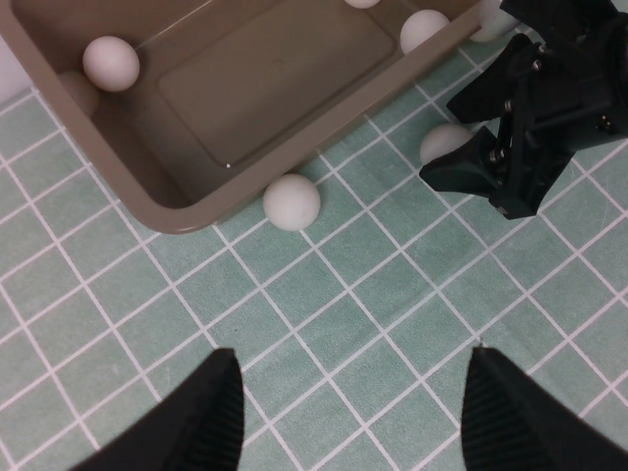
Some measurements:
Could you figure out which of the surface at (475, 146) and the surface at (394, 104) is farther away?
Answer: the surface at (394, 104)
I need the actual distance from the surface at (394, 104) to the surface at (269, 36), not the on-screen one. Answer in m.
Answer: 0.118 meters
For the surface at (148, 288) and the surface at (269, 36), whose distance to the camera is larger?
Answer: the surface at (269, 36)
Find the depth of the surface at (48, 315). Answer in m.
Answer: 0.417 meters
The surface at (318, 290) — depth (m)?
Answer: 0.413 meters
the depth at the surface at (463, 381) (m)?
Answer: 0.388 meters
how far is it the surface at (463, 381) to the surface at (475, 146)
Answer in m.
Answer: 0.156 meters
